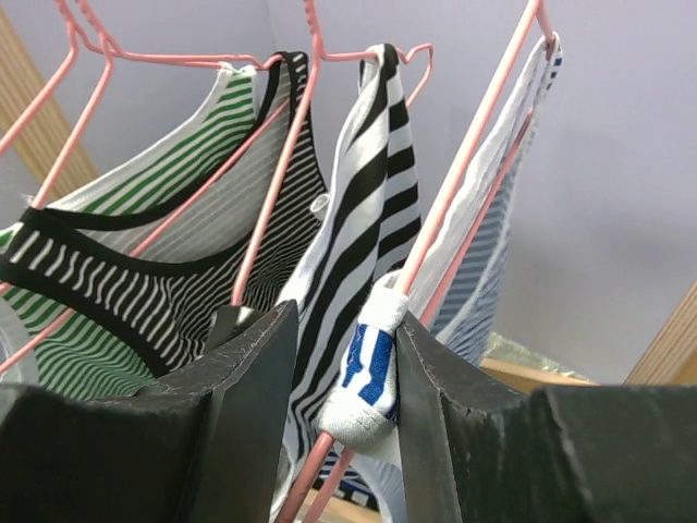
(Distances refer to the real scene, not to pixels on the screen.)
The spot at (187, 497) from the spot at (219, 34), distance?
Around 0.572m.

I'm trying to figure out if the spot at (187, 497) or the spot at (207, 38) is closer to the camera. Which?
The spot at (187, 497) is the nearer one.

Give the depth of the spot at (479, 195) relative to the camera.
Depth: 0.181m.

